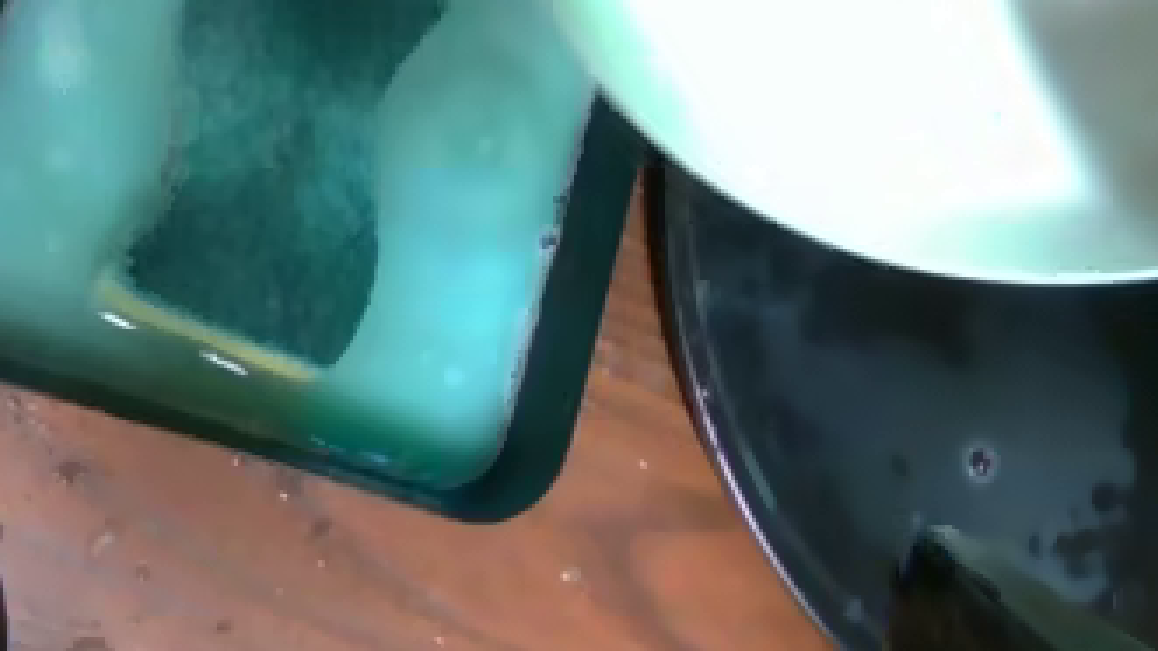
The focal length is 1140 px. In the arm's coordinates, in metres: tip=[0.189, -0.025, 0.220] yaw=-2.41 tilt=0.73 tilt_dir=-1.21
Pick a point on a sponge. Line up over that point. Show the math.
Sponge: pixel (250, 267)
Going straight down, the gripper lands at: (180, 476)
Error right in the image ≈ 0.016 m
Error up in the image ≈ 0.057 m
Image right, in the arm's axes = (cos(yaw), sin(yaw)) = (cos(-2.41), sin(-2.41)) = (-0.744, -0.668)
Image up, in the arm's axes = (-sin(yaw), cos(yaw)) = (0.668, -0.744)
Move = error right × image right + error up × image up = 0.016 × (-0.744, -0.668) + 0.057 × (0.668, -0.744) = (0.026, -0.053) m
New position = tip + move = (0.189, -0.025) + (0.026, -0.053) = (0.215, -0.078) m
Length of the move = √(0.026² + (-0.053)²) = 0.059 m
Already lined up (within 0.02 m)? 0.059 ≥ 0.02, so no
